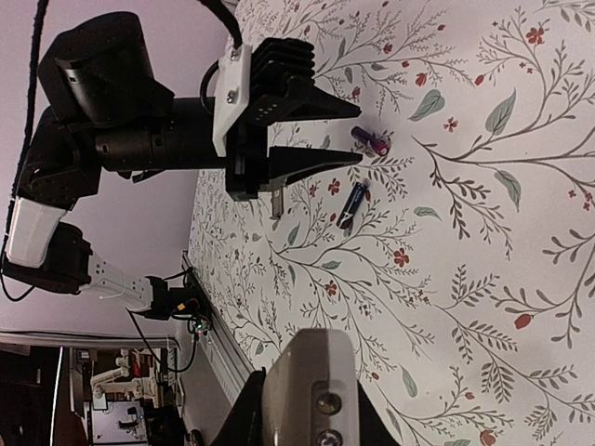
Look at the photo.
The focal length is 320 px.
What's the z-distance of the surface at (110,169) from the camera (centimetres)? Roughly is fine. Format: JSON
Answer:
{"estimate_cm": 22}
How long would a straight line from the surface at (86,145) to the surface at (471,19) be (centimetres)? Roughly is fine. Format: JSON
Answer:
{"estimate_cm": 30}
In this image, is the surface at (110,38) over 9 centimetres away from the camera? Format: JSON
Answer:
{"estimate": true}
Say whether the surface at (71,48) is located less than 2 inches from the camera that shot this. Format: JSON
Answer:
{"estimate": false}
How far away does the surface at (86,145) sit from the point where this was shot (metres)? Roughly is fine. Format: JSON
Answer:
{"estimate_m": 0.20}
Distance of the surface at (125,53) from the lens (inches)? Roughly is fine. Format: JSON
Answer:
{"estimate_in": 6}
